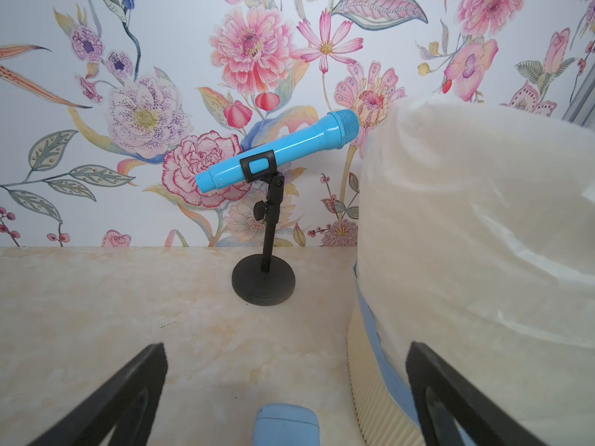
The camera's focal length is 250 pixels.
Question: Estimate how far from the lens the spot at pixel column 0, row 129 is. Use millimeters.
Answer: 331

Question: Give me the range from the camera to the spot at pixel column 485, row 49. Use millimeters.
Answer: 458

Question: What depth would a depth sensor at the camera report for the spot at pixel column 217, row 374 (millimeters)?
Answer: 304

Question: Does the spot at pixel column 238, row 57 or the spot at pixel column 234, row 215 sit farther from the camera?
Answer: spot at pixel column 234, row 215

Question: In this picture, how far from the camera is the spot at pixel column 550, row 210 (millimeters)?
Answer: 109

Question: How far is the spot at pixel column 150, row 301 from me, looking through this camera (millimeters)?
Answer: 369

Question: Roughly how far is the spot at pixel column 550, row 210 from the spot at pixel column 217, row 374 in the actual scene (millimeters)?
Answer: 332

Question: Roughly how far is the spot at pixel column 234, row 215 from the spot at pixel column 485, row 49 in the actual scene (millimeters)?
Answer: 540

